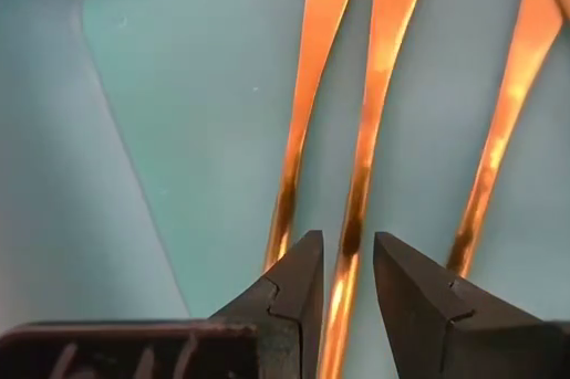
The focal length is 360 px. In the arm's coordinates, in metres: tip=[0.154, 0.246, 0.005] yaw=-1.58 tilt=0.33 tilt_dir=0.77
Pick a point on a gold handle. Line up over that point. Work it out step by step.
Gold handle: at (349, 252)
Spot straight below the gripper: (353, 238)
Error right in the picture ≈ -0.001 m
Error up in the picture ≈ -0.004 m
Picture right, in the arm's axes = (cos(yaw), sin(yaw)) = (cos(-1.58), sin(-1.58)) = (-0.009, -1.000)
Picture up, in the arm's axes = (-sin(yaw), cos(yaw)) = (1.000, -0.009)
Move = error right × picture right + error up × picture up = -0.001 × (-0.009, -1.000) + (-0.004) × (1.000, -0.009) = (-0.004, 0.001) m
New position = tip + move = (0.154, 0.246) + (-0.004, 0.001) = (0.150, 0.247) m
Distance to move = √((-0.004)² + 0.001²) = 0.004 m
Lined up before the move (within 0.02 m)? 0.004 < 0.02, so yes
